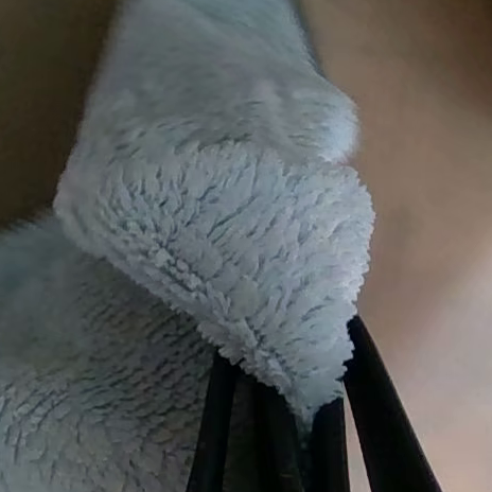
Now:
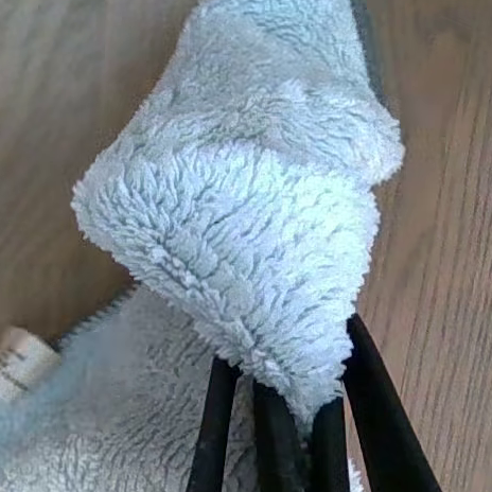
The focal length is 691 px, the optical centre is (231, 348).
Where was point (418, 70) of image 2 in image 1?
out of view
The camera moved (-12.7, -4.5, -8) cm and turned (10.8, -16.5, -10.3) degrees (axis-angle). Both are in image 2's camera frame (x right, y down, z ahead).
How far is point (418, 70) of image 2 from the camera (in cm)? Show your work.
Same point in image 1: out of view, so can't triangulate
Depth: about 24.5 cm
